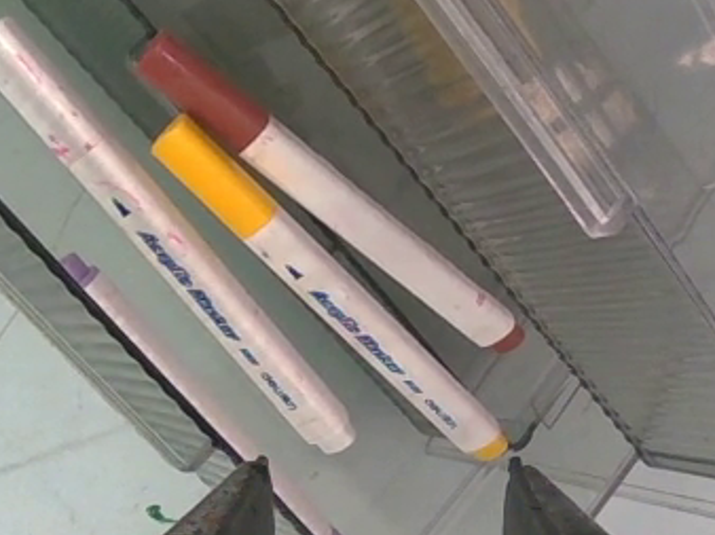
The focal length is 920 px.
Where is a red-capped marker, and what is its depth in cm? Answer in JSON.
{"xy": [235, 121], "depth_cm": 21.0}
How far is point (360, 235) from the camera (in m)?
0.230
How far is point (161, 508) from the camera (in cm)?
27.7
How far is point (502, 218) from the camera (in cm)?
17.8
